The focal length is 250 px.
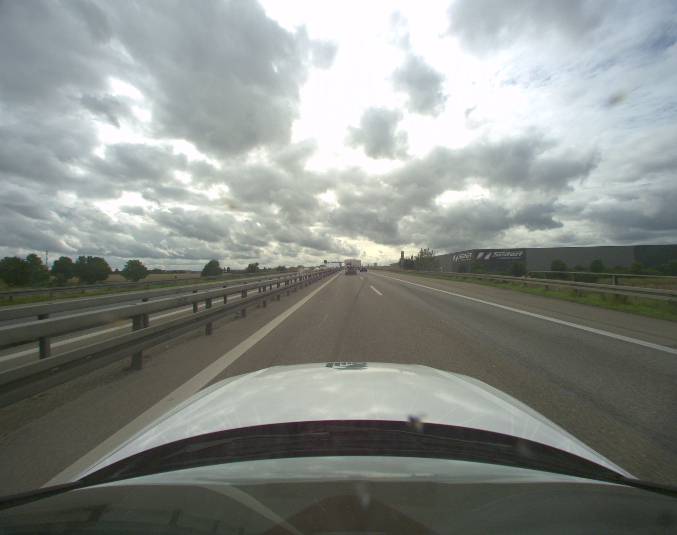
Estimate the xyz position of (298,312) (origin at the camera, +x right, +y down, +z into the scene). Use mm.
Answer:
(-1504, 1540, 8548)

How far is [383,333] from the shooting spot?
5.56 m

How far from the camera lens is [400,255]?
2271 inches

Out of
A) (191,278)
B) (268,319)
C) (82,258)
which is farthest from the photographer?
(82,258)

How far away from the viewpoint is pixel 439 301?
1032 centimetres

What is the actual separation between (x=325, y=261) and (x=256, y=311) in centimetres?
4540

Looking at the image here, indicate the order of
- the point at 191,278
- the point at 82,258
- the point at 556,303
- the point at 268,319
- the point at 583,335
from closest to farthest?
the point at 583,335
the point at 268,319
the point at 556,303
the point at 191,278
the point at 82,258

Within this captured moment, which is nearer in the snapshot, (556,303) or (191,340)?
(191,340)

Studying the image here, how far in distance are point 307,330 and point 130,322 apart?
330 centimetres

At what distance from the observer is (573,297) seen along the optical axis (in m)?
10.8

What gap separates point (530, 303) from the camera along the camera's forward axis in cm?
983

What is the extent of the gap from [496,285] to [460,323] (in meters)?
13.9

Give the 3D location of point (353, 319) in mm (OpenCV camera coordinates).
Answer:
(288, 1499, 7252)

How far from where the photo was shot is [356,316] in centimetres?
761

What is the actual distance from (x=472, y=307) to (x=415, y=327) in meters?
3.91

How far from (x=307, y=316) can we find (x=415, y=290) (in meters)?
9.63

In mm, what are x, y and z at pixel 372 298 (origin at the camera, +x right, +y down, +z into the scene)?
(1329, 1492, 11739)

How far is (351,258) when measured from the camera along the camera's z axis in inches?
1897

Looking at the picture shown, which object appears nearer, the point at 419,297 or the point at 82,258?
the point at 419,297

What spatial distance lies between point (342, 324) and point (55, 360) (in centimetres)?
532

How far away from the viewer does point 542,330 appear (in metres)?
5.70

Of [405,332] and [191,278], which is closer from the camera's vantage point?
[405,332]

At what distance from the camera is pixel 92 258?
75138 millimetres
